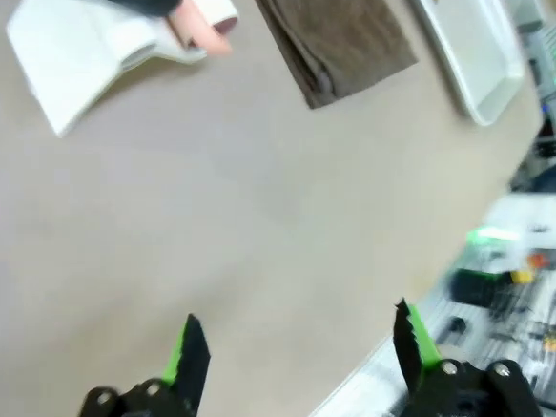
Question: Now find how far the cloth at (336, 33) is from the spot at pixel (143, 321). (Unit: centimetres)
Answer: 31.3 cm.

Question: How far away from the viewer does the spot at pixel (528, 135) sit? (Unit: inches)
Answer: 23.9 in.

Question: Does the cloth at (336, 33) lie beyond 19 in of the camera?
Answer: Nope.

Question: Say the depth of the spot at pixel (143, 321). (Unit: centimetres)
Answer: 24.0 cm.

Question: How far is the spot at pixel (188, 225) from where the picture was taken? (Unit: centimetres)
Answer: 25.9 cm.

